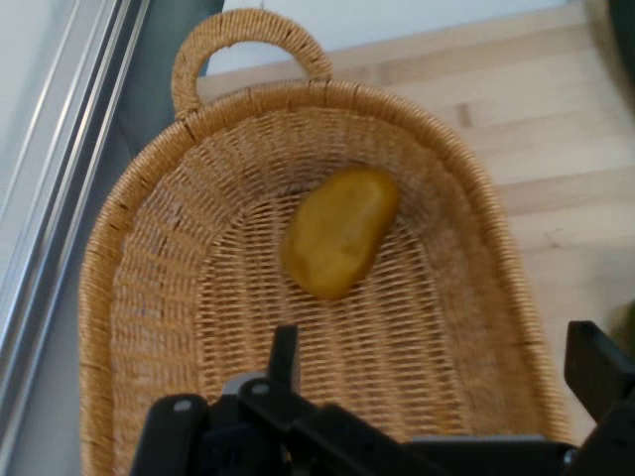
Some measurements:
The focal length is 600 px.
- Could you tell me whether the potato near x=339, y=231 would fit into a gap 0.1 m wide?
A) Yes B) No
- A
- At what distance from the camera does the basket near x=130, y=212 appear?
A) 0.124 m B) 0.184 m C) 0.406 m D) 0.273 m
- C
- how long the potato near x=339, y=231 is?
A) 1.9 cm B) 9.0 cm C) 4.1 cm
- B
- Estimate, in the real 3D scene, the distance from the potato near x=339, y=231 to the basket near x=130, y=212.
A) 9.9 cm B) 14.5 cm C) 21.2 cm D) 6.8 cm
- B
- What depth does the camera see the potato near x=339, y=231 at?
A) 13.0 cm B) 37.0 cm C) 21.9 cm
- B
